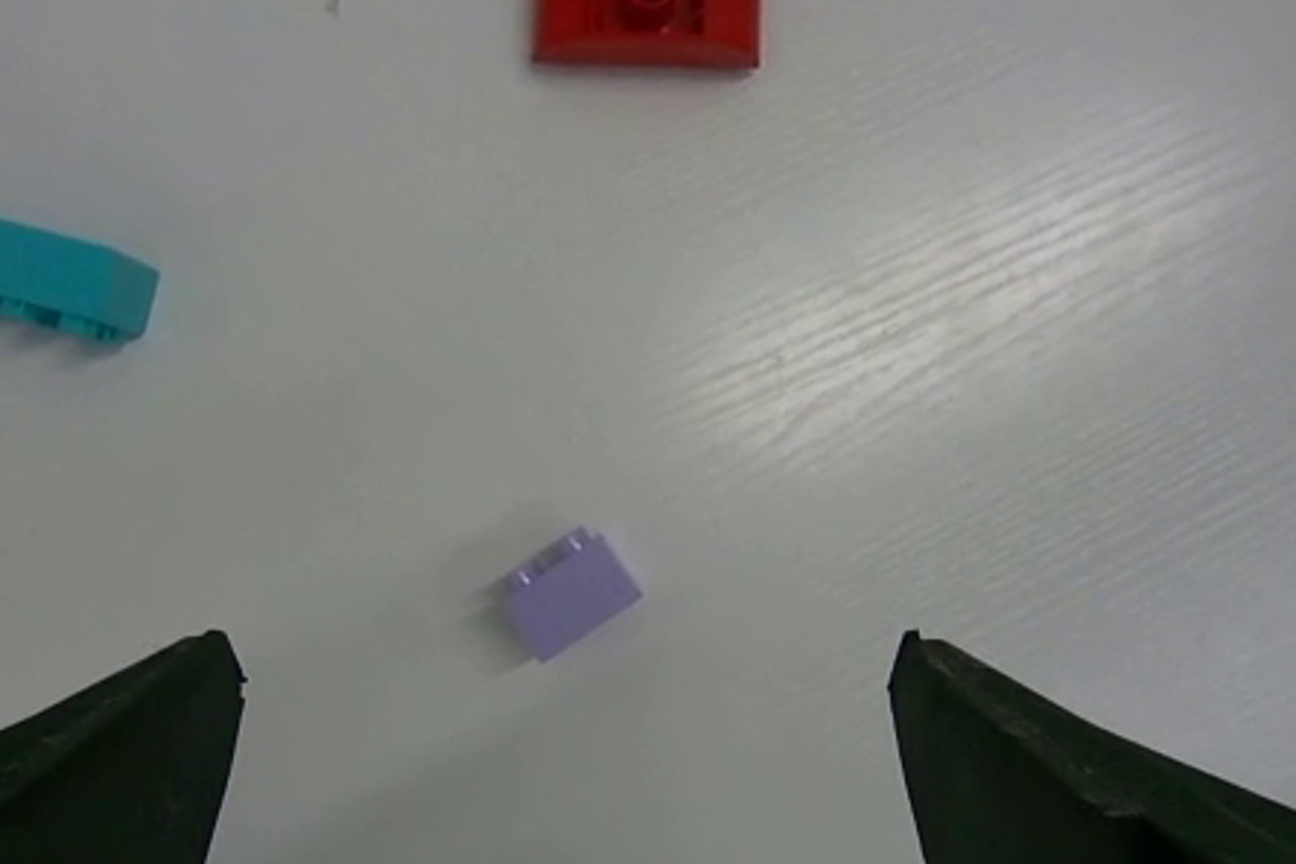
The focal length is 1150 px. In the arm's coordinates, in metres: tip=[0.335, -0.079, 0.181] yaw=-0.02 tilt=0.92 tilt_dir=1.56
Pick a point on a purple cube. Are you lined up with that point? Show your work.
Purple cube: pixel (573, 591)
Spot straight below the gripper: (592, 619)
Error right in the image ≈ -0.005 m
Error up in the image ≈ 0.007 m
Image right, in the arm's axes = (cos(yaw), sin(yaw)) = (cos(-0.02), sin(-0.02)) = (1.000, -0.020)
Image up, in the arm's axes = (-sin(yaw), cos(yaw)) = (0.020, 1.000)
Move = error right * image right + error up * image up = -0.005 * (1.000, -0.020) + 0.007 * (0.020, 1.000) = (-0.005, 0.007) m
Goal = tip + move = (0.335, -0.079) + (-0.005, 0.007) = (0.330, -0.072) m
Distance to move = sqrt((-0.005)^2 + 0.007^2) = 0.009 m
Lined up (within 0.02 m)? 0.009 < 0.02, so yes
